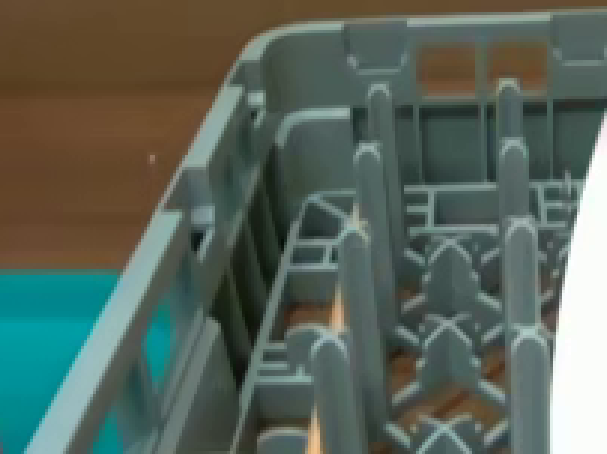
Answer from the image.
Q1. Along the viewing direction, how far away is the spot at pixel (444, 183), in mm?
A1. It's about 460 mm away.

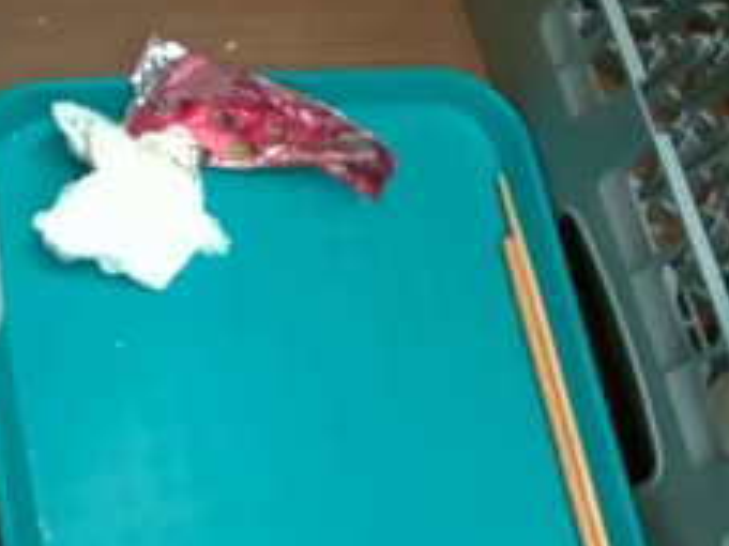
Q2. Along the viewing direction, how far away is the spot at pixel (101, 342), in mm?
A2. It's about 477 mm away.

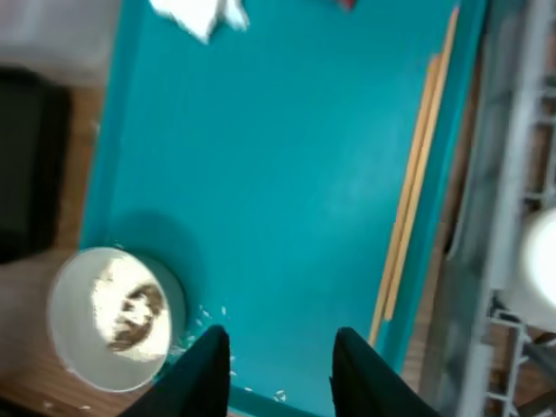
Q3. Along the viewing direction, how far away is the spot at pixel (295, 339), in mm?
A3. It's about 322 mm away.

